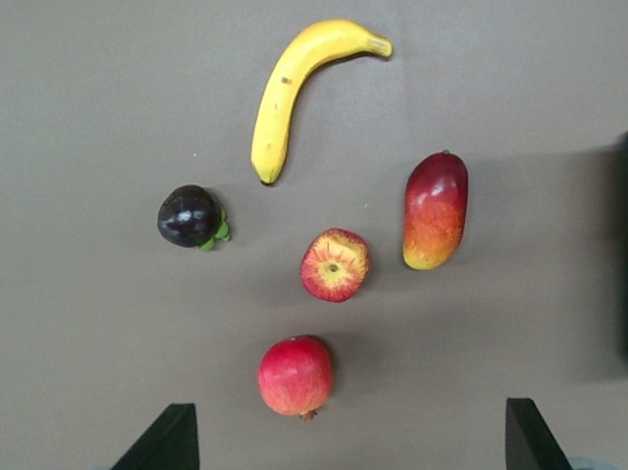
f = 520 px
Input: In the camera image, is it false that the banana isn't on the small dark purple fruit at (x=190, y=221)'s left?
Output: No.
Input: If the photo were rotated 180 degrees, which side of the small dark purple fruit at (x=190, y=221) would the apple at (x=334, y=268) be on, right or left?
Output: Left.
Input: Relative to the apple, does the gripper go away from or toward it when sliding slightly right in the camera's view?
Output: Away from.
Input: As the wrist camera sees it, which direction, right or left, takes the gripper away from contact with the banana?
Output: Right.
